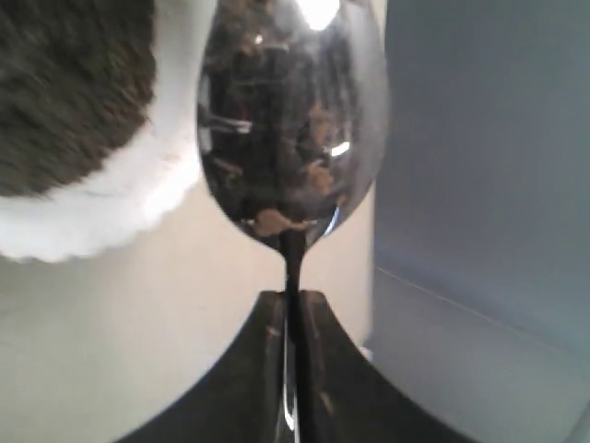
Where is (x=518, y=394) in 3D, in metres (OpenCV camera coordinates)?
(0.411, 0.348, 0.839)

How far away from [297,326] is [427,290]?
838 millimetres

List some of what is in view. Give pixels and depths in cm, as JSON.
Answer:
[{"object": "pot", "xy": [121, 196], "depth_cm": 19.4}, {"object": "spoon", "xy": [290, 121], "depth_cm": 9.7}]

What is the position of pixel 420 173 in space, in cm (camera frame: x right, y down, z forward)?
(23.3, -5.7, 83.6)

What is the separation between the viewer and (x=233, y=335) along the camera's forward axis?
0.452m

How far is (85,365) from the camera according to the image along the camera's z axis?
0.301 metres

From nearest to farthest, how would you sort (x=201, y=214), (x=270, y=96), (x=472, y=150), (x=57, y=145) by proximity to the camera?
(x=270, y=96) → (x=57, y=145) → (x=201, y=214) → (x=472, y=150)

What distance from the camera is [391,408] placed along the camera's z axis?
0.225ft

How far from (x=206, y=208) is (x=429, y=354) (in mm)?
726

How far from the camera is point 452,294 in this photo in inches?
33.76

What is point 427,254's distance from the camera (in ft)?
2.842

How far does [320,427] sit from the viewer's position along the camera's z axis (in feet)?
0.207

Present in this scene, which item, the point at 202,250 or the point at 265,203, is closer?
the point at 265,203

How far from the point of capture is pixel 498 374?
0.849 meters

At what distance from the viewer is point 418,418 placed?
0.066 meters

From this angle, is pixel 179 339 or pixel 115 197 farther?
pixel 179 339

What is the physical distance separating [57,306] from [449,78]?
2.233 feet

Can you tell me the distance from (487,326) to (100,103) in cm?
82.0
